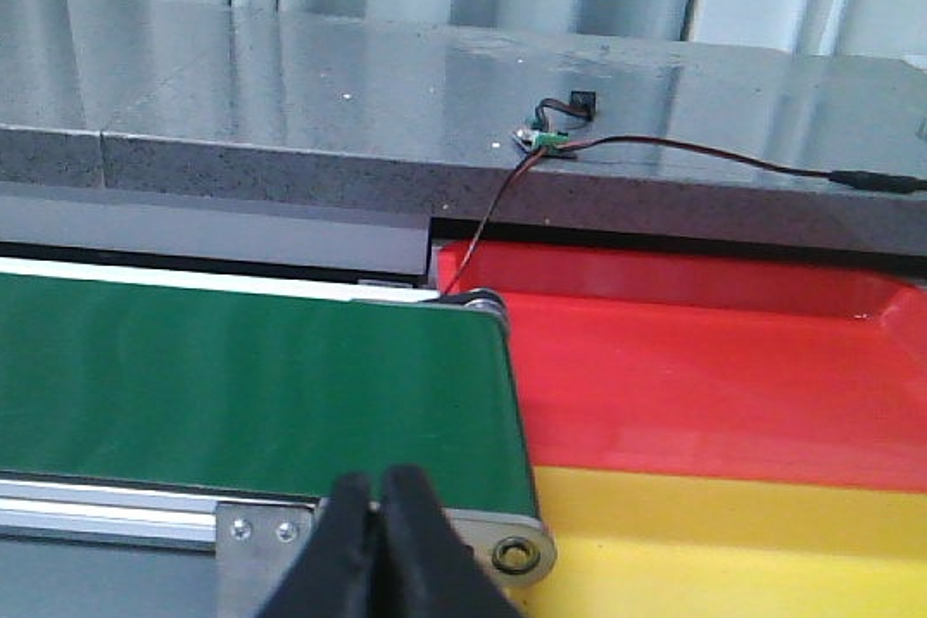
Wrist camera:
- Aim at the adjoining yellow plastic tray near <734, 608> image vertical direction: down
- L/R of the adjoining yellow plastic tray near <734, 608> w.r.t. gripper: right
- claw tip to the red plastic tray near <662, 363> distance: 18 inches
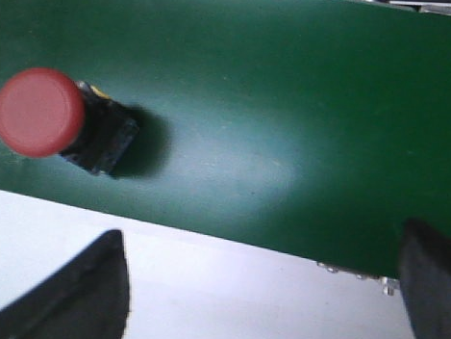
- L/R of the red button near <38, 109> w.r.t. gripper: left
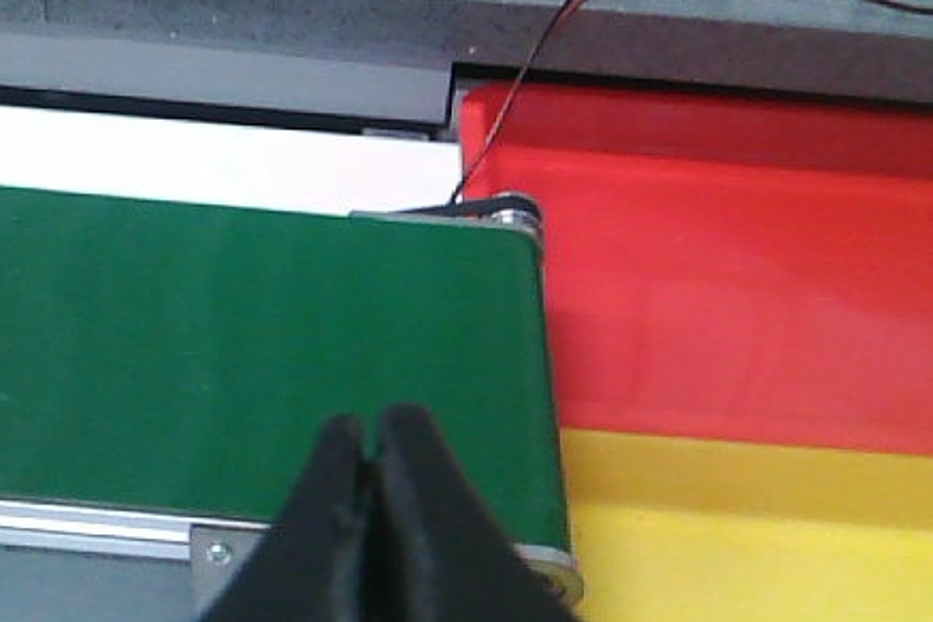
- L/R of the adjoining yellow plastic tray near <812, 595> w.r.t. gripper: right
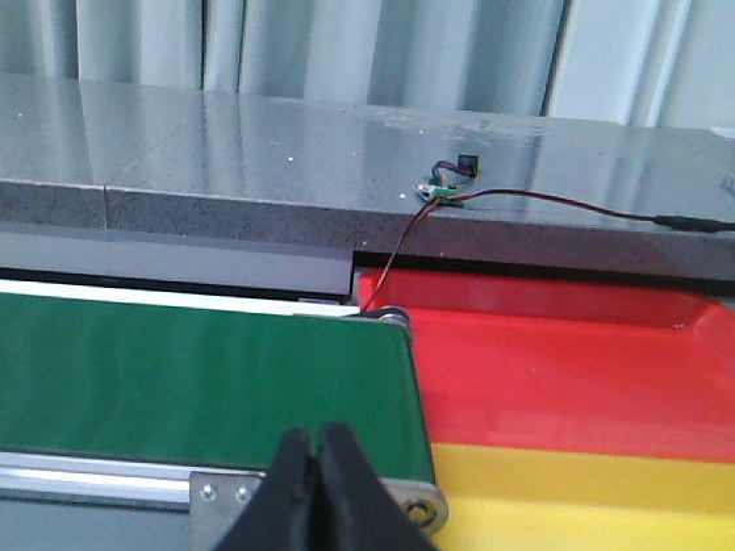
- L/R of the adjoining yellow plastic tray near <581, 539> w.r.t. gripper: right
